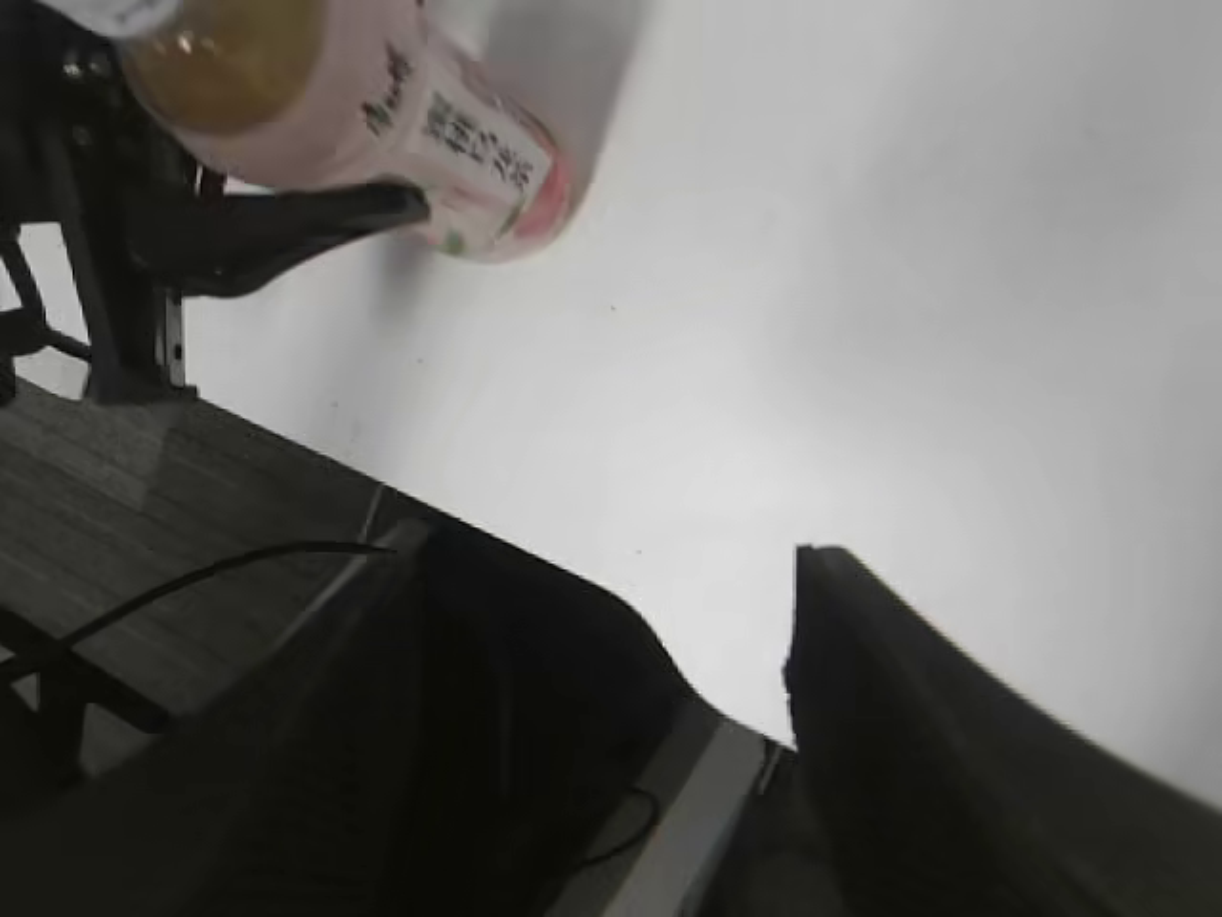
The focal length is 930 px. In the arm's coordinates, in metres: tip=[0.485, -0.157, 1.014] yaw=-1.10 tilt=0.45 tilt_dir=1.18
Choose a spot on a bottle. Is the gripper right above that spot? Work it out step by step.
Bottle: at (287, 94)
Going straight down, the gripper lands at: (787, 438)
Offset right in the image ≈ -0.086 m
Offset up in the image ≈ 0.085 m
Image right, in the arm's axes = (cos(yaw), sin(yaw)) = (cos(-1.10), sin(-1.10)) = (0.454, -0.891)
Image up, in the arm's axes = (-sin(yaw), cos(yaw)) = (0.891, 0.454)
Move = offset right × image right + offset up × image up = -0.086 × (0.454, -0.891) + 0.085 × (0.891, 0.454) = (0.037, 0.115) m
Target = tip + move = (0.485, -0.157) + (0.037, 0.115) = (0.522, -0.042) m
Distance to move = √(0.037² + 0.115²) = 0.121 m
Lined up (within 0.02 m)? 0.121 ≥ 0.02, so no
